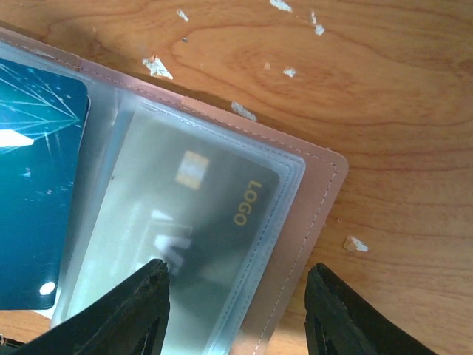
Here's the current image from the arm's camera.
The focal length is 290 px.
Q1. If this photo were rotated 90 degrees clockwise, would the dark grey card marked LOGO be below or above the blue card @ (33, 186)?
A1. below

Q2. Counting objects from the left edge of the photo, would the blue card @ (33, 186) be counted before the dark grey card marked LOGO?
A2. yes

